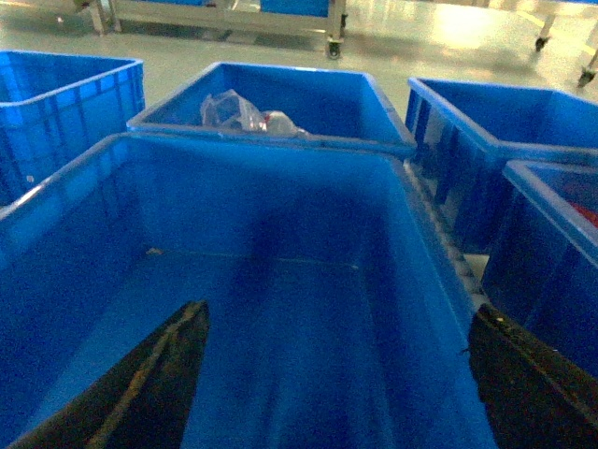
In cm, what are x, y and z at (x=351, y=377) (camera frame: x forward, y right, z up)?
(36.8, 4.3, -14.2)

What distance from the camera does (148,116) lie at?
47.3 cm

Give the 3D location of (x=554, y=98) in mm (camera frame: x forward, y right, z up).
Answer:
(836, 552, 302)

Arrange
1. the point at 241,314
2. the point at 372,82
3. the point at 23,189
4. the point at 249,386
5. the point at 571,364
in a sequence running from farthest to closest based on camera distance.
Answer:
the point at 372,82 → the point at 23,189 → the point at 241,314 → the point at 249,386 → the point at 571,364

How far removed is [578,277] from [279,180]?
1.013ft

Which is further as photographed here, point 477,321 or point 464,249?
point 464,249

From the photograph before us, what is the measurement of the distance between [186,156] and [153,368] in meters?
0.392

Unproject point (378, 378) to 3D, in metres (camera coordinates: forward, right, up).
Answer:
(0.367, 0.069, -0.142)

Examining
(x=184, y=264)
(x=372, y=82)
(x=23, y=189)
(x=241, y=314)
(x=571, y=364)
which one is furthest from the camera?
(x=372, y=82)

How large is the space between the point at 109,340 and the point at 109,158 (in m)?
0.187

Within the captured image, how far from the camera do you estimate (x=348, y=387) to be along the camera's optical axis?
35.9 centimetres

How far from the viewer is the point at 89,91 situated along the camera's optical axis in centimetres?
64.1

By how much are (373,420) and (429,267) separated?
16.3 cm

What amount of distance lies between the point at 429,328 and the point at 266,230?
0.887 ft

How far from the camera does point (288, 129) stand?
742 mm

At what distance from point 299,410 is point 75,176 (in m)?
0.292

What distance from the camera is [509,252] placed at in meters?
0.432

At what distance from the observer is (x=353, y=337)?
406mm

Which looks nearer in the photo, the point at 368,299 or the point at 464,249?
the point at 368,299

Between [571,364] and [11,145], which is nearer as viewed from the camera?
[571,364]

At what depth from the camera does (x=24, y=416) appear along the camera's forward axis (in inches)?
11.73

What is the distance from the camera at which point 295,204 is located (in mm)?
459

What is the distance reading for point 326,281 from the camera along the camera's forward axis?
472 millimetres
